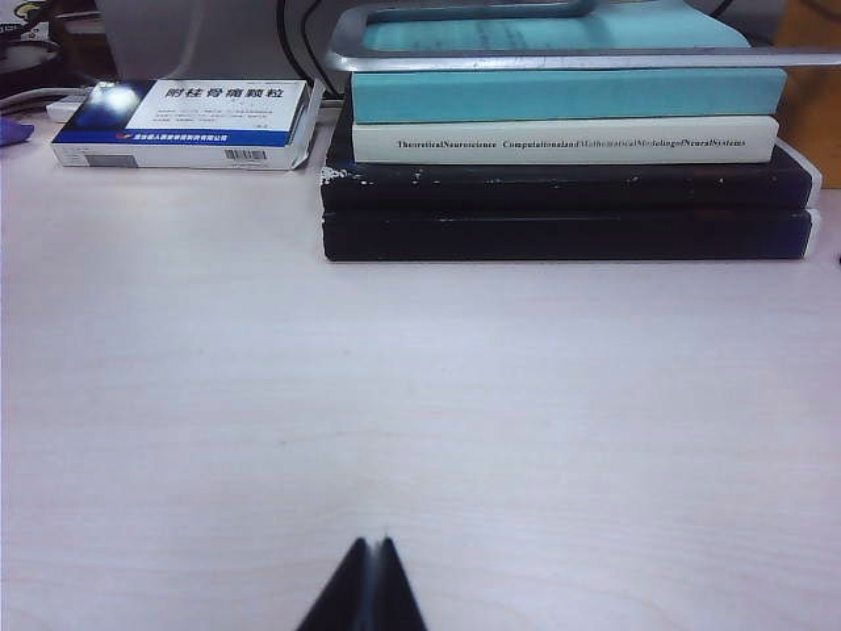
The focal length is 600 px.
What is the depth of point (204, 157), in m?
0.466
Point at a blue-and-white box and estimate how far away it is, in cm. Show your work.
Position in the image: (184, 122)
Edges: (67, 123), (314, 125)
Span in the image = √((314 − 67)² + (125 − 123)²) = 247 px
Real span ≈ 19.6 cm
Distance = focal length × real span ÷ span in the image = 600 × 19.6 ÷ 247 = 47.6 cm
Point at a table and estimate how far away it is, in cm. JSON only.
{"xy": [434, 395], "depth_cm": 28.0}
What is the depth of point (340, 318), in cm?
32.5
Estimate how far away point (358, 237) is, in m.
0.360
